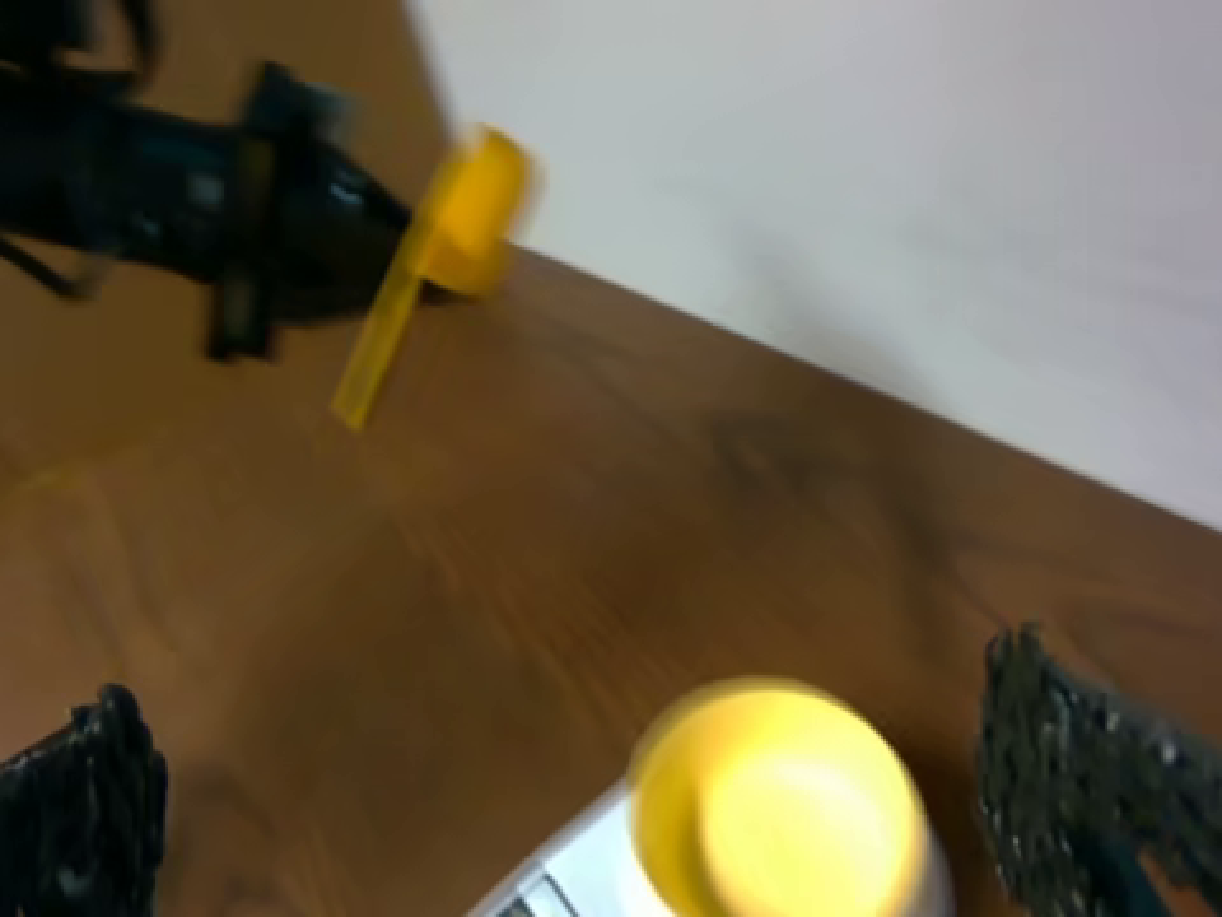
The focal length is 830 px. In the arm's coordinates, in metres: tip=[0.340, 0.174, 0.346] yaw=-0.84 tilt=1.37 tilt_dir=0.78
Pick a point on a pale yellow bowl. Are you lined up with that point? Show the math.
Pale yellow bowl: pixel (780, 811)
Going straight down, the gripper lands: below the picture
Gap right in the picture ≈ 0.041 m
Gap up in the picture ≈ 0.154 m
Picture right, in the arm's axes = (cos(yaw), sin(yaw)) = (cos(-0.84), sin(-0.84)) = (0.667, -0.745)
Picture up, in the arm's axes = (-sin(yaw), cos(yaw)) = (0.745, 0.667)
Move = gap right · picture right + gap up · picture up = 0.041 · (0.667, -0.745) + 0.154 · (0.745, 0.667) = (0.142, 0.072) m
Target = tip + move = (0.340, 0.174) + (0.142, 0.072) = (0.482, 0.246) m
Distance to move = √(0.142² + 0.072²) = 0.159 m
Lined up (within 0.02 m)? 0.159 ≥ 0.02, so no
